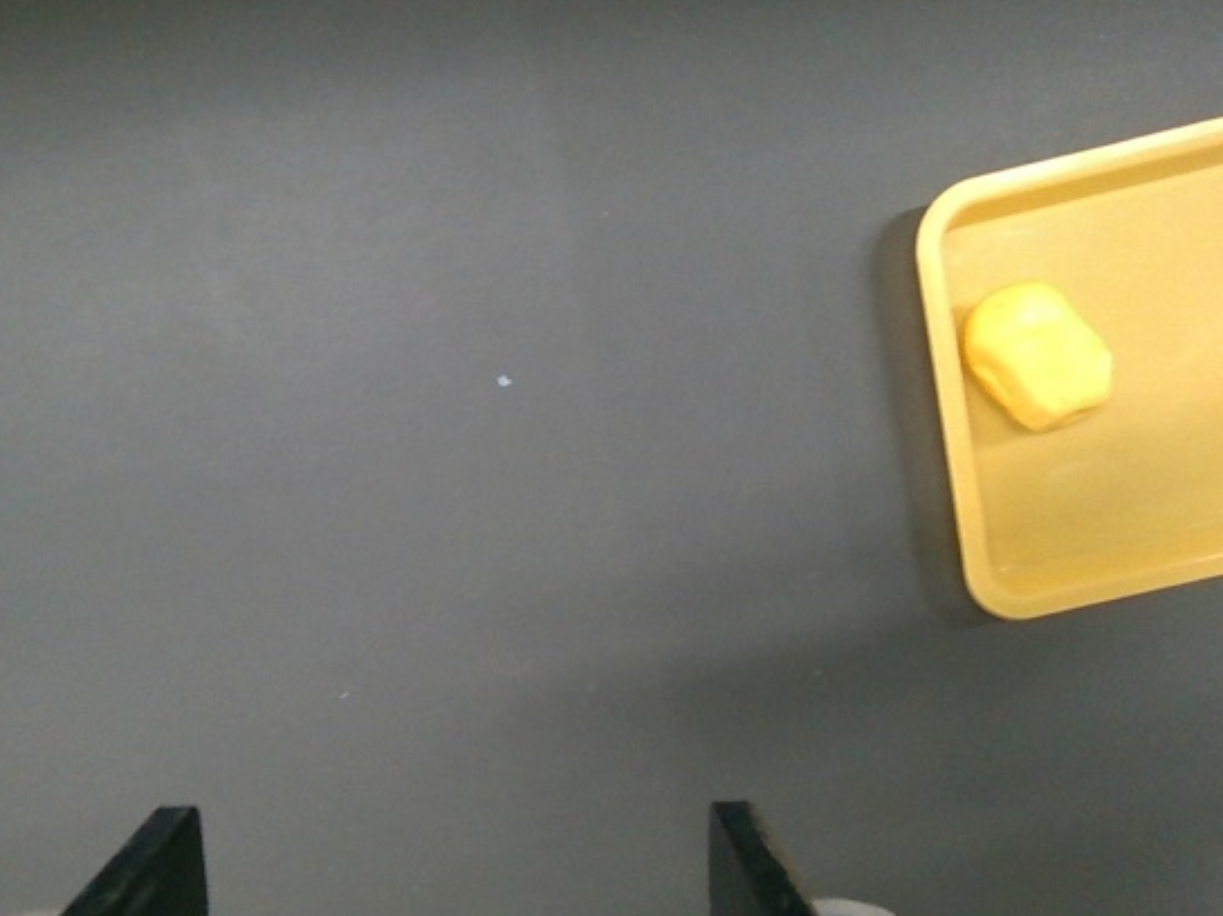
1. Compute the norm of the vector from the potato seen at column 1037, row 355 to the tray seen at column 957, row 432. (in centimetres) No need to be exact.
6
